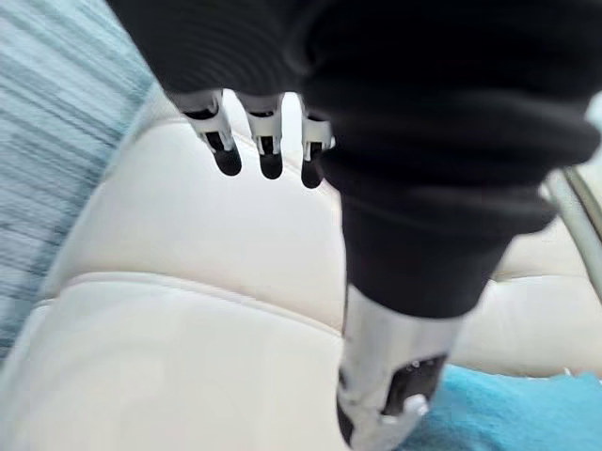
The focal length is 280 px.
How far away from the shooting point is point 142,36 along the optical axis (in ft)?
0.214

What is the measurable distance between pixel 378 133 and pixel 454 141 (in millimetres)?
12

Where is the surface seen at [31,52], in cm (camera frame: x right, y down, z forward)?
(-49.8, -32.9, 50.0)

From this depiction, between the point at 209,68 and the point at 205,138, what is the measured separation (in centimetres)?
7.6

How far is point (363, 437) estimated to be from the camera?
0.077 meters

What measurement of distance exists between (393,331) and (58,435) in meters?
0.194

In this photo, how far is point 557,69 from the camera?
0.040m

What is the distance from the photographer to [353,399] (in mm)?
71

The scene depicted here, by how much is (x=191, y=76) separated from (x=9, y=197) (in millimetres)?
554

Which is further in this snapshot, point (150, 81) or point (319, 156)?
point (150, 81)

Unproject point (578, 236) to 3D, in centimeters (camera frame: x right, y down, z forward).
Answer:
(61.7, 0.3, 65.1)

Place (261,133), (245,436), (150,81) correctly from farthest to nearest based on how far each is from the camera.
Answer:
(150,81)
(245,436)
(261,133)

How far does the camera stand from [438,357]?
0.208 ft

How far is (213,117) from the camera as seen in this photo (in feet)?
0.395

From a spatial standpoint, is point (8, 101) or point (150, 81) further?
point (150, 81)

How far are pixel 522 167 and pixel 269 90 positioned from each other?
0.194 ft

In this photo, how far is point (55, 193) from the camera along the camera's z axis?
47.5cm

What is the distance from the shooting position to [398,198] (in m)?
0.051

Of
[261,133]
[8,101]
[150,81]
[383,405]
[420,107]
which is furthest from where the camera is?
[150,81]

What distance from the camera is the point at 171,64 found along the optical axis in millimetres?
72

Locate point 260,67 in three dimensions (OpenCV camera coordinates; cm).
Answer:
(-1.1, -3.9, 6.6)

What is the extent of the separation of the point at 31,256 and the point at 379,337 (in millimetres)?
574

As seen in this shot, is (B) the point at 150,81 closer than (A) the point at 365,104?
No
